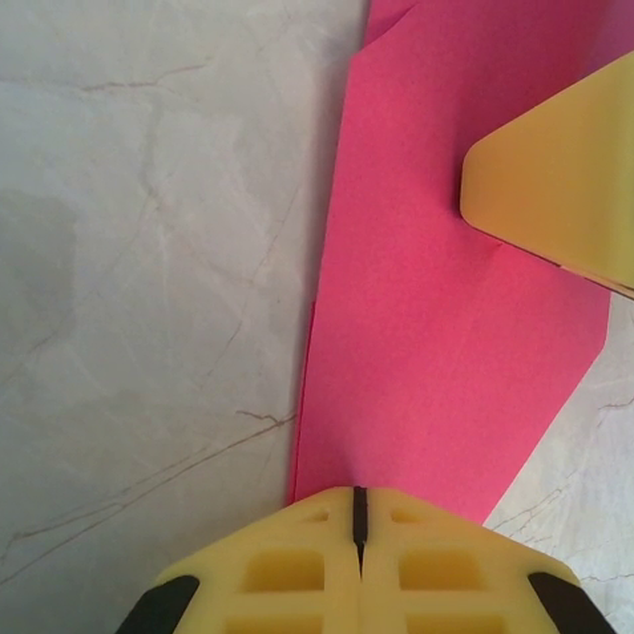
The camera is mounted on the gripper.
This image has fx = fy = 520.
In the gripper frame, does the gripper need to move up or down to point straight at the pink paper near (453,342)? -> Shift up.
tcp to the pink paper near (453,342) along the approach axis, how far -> Still 27 mm.
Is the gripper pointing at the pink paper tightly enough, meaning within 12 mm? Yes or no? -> No
